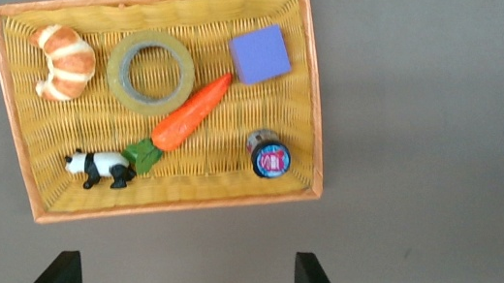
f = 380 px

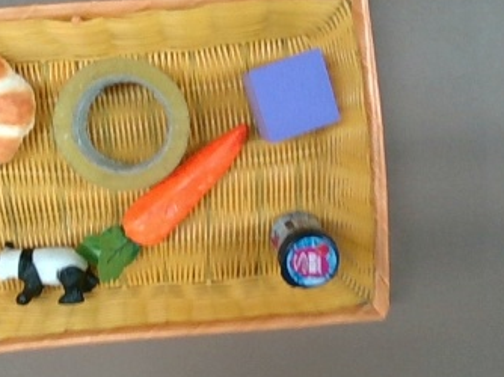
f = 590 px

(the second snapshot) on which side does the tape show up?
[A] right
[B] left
[B]
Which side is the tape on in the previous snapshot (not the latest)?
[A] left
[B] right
[A]
